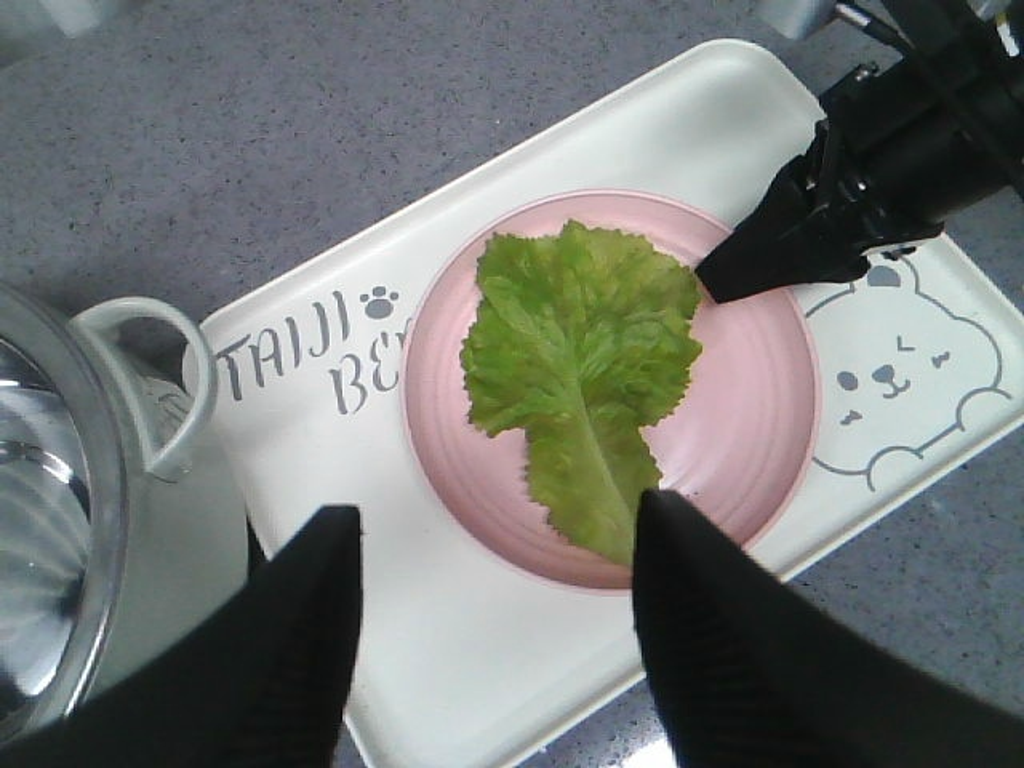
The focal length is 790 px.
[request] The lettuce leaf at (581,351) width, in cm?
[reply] 10.9
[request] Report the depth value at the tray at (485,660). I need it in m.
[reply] 0.359
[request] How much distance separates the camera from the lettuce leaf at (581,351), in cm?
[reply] 38.8
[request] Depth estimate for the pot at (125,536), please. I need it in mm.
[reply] 261
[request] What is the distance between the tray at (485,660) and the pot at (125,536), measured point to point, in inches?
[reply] 6.8
